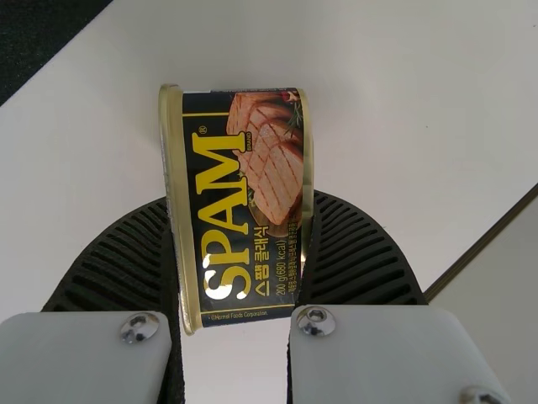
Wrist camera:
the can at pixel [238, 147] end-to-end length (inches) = 3.0
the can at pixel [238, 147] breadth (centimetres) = 4.5
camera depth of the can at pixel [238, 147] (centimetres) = 9.9
